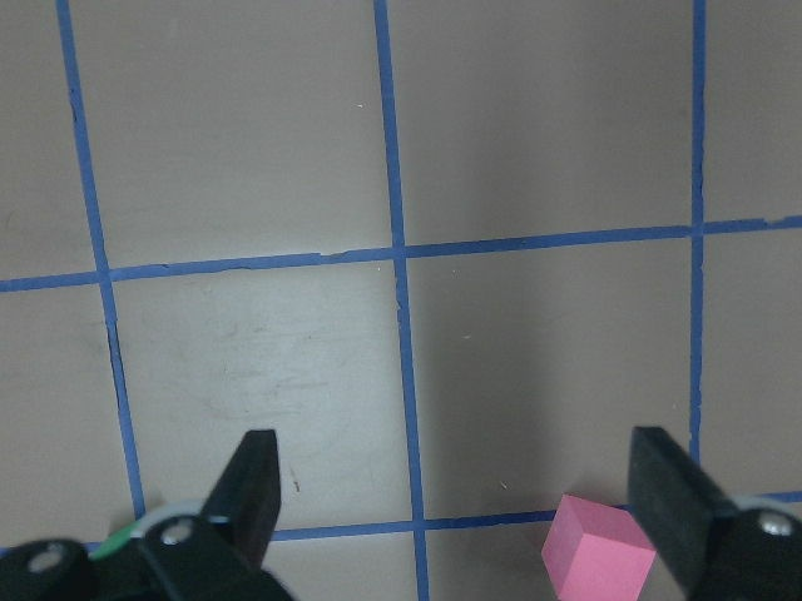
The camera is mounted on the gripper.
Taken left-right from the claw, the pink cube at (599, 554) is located 5.0 inches right.
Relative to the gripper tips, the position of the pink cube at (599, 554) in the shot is lower.
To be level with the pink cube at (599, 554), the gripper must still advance 9.9 inches.
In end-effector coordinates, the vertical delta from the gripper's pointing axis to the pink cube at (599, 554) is 8.3 inches down.
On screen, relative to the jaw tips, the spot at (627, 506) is lower.
